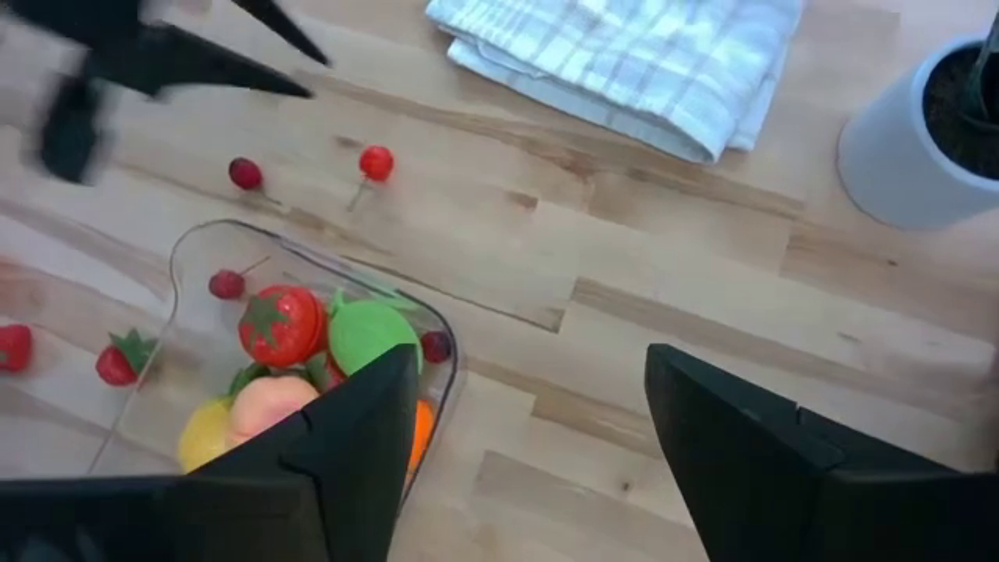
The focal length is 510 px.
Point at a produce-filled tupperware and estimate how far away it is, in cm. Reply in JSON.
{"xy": [199, 359], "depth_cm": 37.0}
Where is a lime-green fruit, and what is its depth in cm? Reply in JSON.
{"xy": [369, 327], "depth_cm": 31.6}
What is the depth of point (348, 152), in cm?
39.0
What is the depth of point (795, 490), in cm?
6.3
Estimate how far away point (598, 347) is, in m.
0.35
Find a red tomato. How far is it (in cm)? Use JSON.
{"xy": [283, 320], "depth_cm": 31.5}
